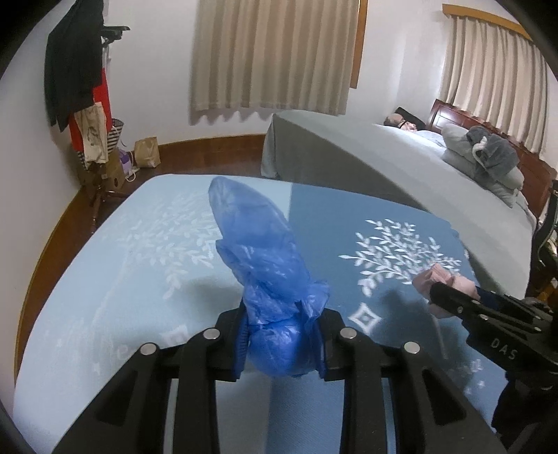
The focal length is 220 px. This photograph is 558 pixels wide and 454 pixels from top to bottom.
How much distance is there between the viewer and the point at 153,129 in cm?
148.0

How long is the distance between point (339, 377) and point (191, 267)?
0.183 meters

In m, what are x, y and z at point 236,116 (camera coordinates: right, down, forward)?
(-0.383, -1.114, 1.718)

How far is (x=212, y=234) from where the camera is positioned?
24.6 centimetres

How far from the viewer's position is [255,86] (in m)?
1.525

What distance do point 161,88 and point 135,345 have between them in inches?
77.24

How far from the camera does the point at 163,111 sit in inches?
55.82

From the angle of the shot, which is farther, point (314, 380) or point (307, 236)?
point (307, 236)

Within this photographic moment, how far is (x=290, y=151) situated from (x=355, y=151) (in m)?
0.561

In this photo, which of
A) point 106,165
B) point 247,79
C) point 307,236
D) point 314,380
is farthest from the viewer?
point 247,79

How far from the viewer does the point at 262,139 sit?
6.315 feet

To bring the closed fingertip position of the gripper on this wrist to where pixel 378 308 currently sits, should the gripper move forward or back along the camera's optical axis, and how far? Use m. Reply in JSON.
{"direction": "forward", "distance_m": 0.056}

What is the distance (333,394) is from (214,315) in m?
0.118

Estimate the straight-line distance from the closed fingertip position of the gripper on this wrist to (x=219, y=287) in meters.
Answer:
0.085

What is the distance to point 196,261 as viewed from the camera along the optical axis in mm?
213

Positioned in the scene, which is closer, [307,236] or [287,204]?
[307,236]

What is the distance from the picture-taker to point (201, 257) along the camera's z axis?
0.218 m

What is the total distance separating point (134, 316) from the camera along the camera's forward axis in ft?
0.503

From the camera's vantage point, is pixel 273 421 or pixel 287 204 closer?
pixel 273 421

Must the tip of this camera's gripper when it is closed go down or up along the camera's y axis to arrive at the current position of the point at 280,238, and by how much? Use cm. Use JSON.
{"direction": "up", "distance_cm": 3.4}

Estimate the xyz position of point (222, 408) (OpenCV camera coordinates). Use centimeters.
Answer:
(-4.0, 12.1, 11.1)

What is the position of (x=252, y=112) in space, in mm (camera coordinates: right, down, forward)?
(-242, -1162, 1744)

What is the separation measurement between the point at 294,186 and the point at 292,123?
1.058 metres

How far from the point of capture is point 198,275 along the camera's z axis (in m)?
0.200

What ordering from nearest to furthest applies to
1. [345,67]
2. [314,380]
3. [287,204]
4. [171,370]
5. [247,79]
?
[171,370]
[314,380]
[287,204]
[247,79]
[345,67]

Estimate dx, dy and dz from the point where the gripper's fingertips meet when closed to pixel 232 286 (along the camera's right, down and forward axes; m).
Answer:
(-0.044, 0.012, 0.065)

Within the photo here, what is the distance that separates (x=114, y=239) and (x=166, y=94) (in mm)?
1803
